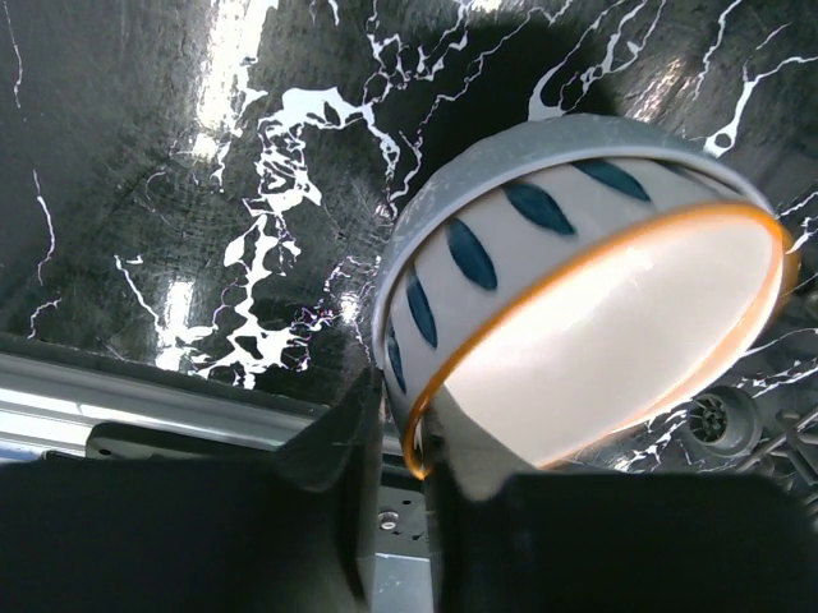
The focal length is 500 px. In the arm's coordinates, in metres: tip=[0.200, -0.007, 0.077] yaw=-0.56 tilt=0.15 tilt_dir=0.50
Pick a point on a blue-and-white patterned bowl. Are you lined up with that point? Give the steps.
Blue-and-white patterned bowl: at (546, 339)
Going straight down, the gripper lands at: (394, 244)
Offset right in the image ≈ 0.047 m
Offset up in the image ≈ 0.000 m
Image right, in the arm's axes = (cos(yaw), sin(yaw)) = (cos(-0.56), sin(-0.56)) = (0.847, -0.531)
Image up, in the arm's axes = (-sin(yaw), cos(yaw)) = (0.531, 0.847)
Move = offset right · image right + offset up · image up = 0.047 · (0.847, -0.531) + 0.000 · (0.531, 0.847) = (0.040, -0.025) m
Goal = tip + move = (0.200, -0.007) + (0.040, -0.025) = (0.240, -0.032) m
Distance to move = √(0.040² + (-0.025)²) = 0.047 m
Lined up (within 0.02 m)? 0.047 ≥ 0.02, so no
